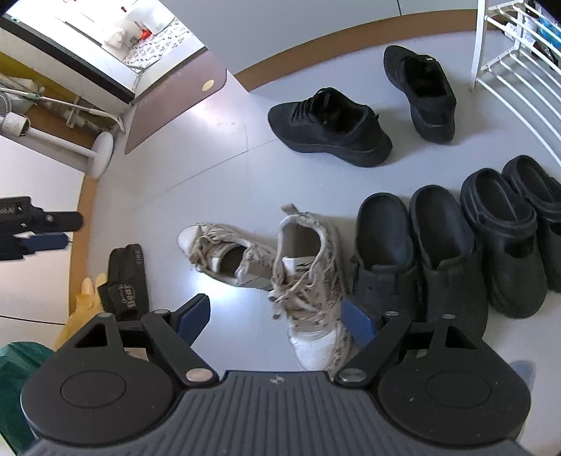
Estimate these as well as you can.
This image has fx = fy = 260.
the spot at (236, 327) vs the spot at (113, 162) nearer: the spot at (236, 327)
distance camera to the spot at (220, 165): 66 cm
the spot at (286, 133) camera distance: 53 cm
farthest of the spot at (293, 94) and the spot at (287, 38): the spot at (293, 94)
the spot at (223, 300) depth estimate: 56 cm
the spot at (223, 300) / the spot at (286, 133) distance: 39 cm
